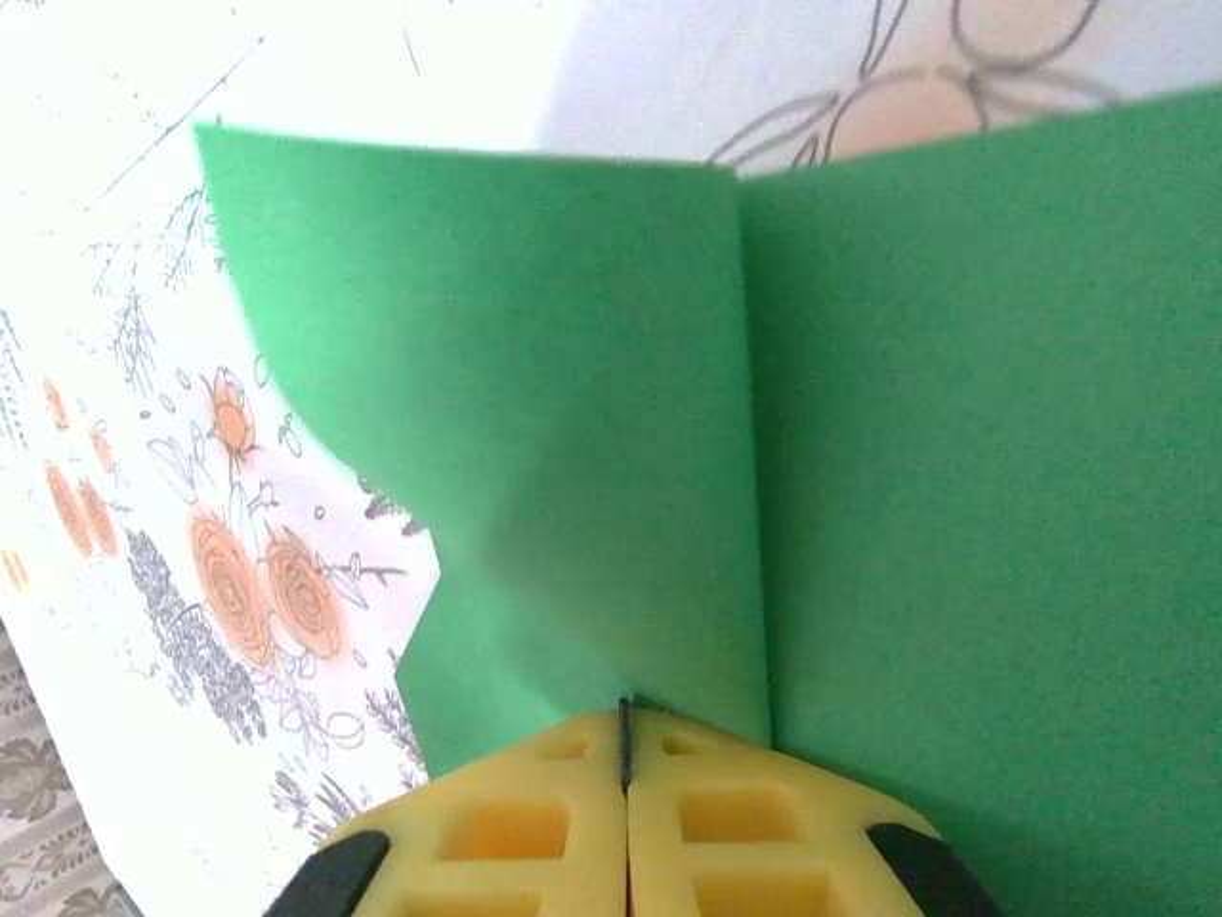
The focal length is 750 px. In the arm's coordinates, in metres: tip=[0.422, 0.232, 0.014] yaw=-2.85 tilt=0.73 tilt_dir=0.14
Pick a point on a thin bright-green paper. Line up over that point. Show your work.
Thin bright-green paper: pixel (982, 314)
Spot straight below the gripper: (629, 739)
Gap right in the picture ≈ 0.035 m
Gap up in the picture ≈ 0.056 m
Picture right, in the arm's axes = (cos(yaw), sin(yaw)) = (cos(-2.85), sin(-2.85)) = (-0.958, -0.287)
Picture up, in the arm's axes = (-sin(yaw), cos(yaw)) = (0.287, -0.958)
Move = gap right · picture right + gap up · picture up = 0.035 · (-0.958, -0.287) + 0.056 · (0.287, -0.958) = (-0.017, -0.064) m
Goal = tip + move = (0.422, 0.232) + (-0.017, -0.064) = (0.405, 0.168) m
Length of the move = √((-0.017)² + (-0.064)²) = 0.066 m
Lined up to begin with (within 0.02 m)? 0.066 ≥ 0.02, so no
